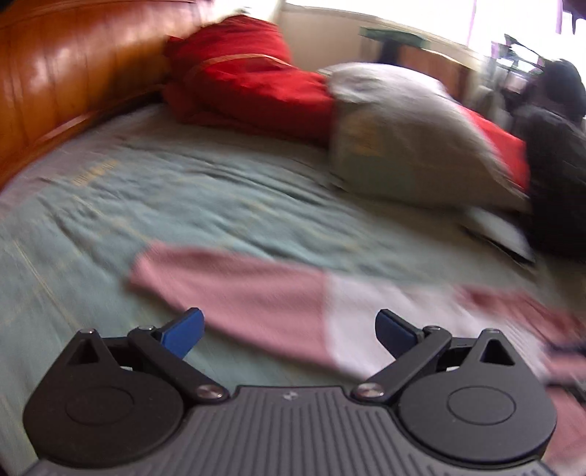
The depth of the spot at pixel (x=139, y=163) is 0.499 meters.
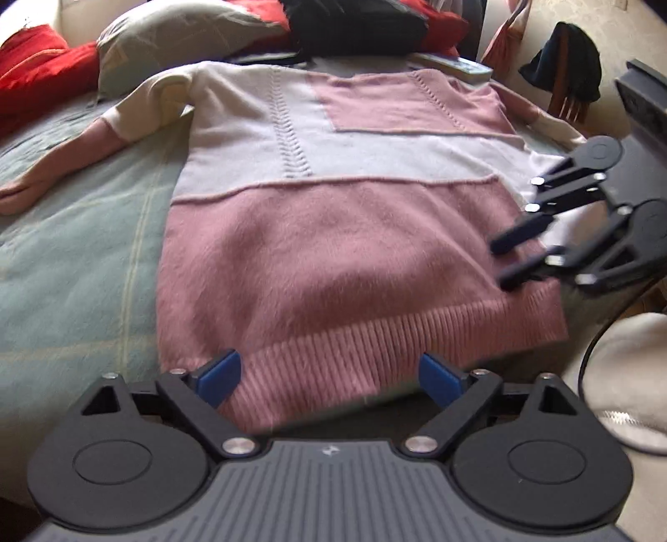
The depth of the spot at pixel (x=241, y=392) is 0.141 meters.
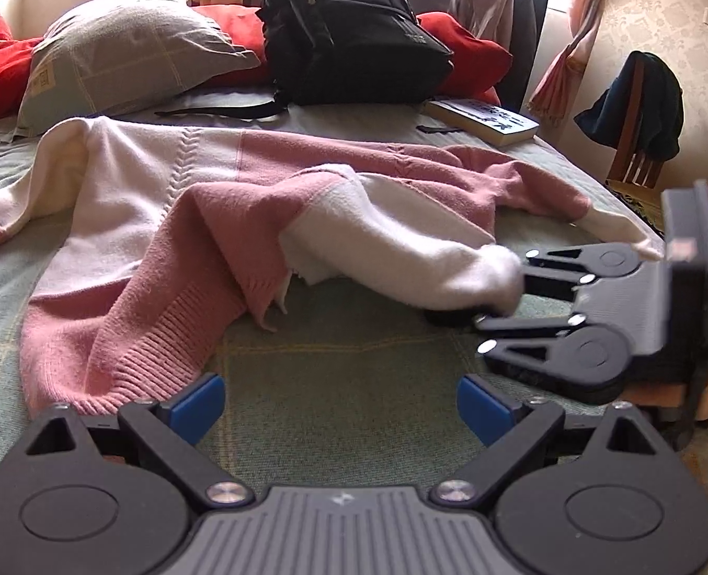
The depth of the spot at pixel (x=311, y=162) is 0.399 meters.
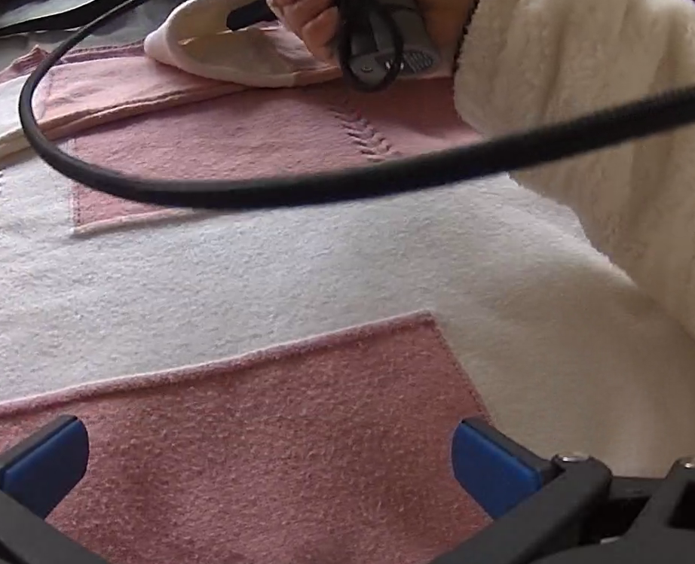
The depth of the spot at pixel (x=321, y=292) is 0.239 meters.
